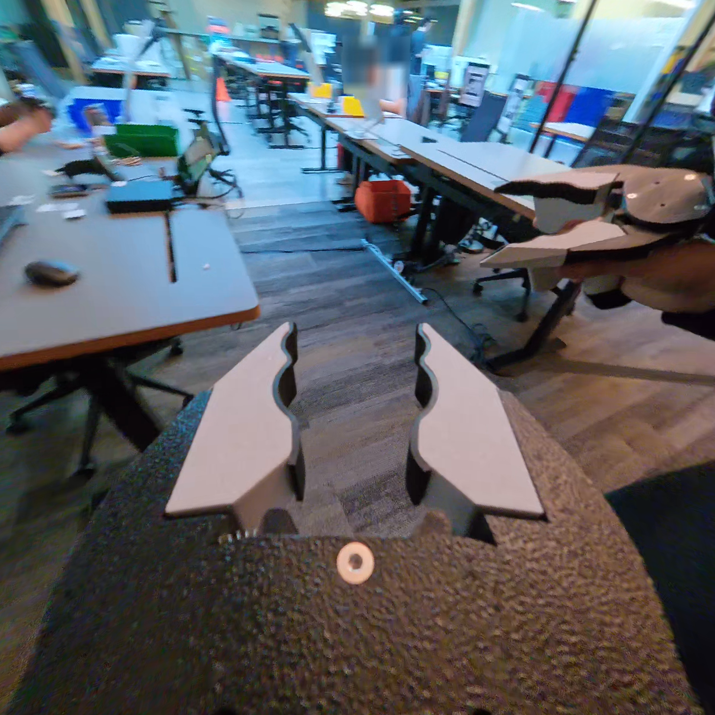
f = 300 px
Tell me the distance from the viewpoint to the spot at column 8, row 697. Round it. Answer in a sentence.
The spot at column 8, row 697 sits about 74 centimetres away.
distance from camera to the spot at column 531, row 213? Round it. Answer in a sentence.
Its depth is about 113 centimetres.
How much more remote from the camera is the spot at column 283, row 154 than the spot at column 451, row 248? Round it. Tell me briefly.
169 centimetres.
How far off is the spot at column 190, row 248 from whoever took this picture? Round it. Tell me briefly.
Roughly 82 centimetres from the viewpoint.
